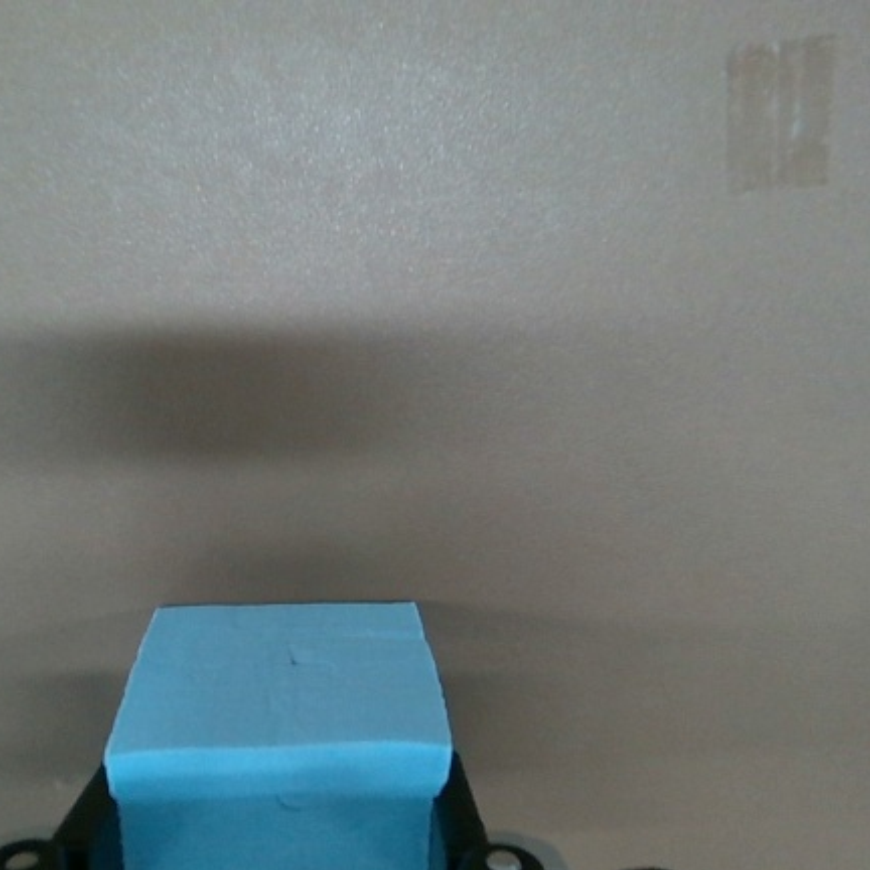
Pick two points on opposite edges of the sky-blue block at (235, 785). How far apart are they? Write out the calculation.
Actual span ≈ 5.6 cm
Opposite edges: (111, 785), (442, 785)
Span in pixels = 442 - 111 = 331 px
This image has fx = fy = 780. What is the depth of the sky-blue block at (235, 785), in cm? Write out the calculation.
Depth = focal length · actual span / span in pixels = 780 · 5.6 / 331 = 13.2 cm
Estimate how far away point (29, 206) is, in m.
0.150
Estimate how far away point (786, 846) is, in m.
0.203
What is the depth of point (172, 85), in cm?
14.6
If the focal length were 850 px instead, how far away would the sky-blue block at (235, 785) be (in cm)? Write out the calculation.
Depth = focal length · actual span / span in pixels = 850 · 5.6 / 331 = 14.4 cm
